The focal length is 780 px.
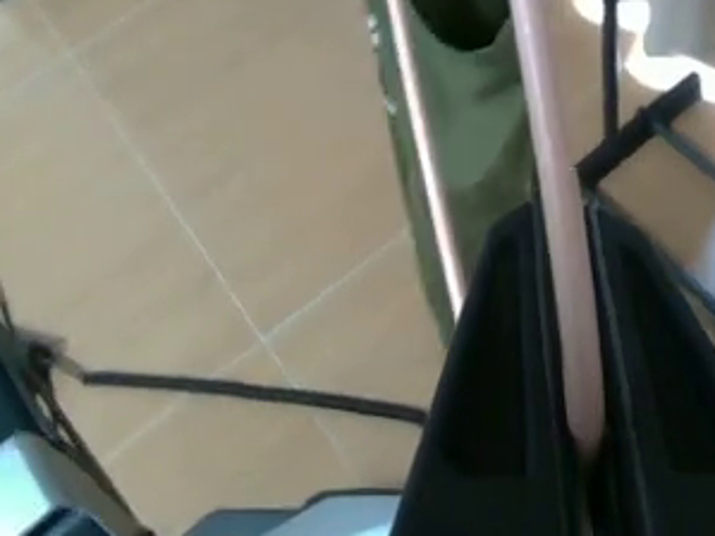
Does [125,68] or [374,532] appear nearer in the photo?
[374,532]

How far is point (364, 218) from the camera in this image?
1.251 meters

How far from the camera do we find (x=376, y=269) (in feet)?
3.949

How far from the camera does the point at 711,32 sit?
39.03 inches

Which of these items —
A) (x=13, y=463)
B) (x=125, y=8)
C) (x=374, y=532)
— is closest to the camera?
(x=13, y=463)

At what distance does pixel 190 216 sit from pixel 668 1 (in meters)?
0.831

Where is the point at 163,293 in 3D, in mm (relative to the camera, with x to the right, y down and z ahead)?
(-298, 39, 1314)

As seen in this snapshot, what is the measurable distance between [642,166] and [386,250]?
41.0cm

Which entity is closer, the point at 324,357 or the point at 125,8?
the point at 324,357

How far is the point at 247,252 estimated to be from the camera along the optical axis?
1.297m

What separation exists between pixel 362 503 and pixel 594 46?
0.829 m

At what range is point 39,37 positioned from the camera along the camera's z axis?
5.526ft

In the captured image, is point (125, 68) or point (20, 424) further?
point (125, 68)

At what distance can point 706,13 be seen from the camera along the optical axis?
973 mm

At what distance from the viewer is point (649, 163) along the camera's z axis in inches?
44.06

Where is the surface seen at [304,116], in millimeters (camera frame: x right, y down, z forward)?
(-85, -262, 1387)

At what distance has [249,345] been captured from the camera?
1221 mm

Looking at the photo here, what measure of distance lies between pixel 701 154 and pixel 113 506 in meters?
0.955

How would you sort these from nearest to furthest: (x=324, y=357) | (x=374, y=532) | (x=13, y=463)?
(x=13, y=463)
(x=374, y=532)
(x=324, y=357)

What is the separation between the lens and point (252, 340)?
1.222m

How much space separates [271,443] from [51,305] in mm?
477

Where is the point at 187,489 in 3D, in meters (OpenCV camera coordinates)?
(-0.231, 0.310, 1.157)

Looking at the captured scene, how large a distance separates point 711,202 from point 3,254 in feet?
3.847
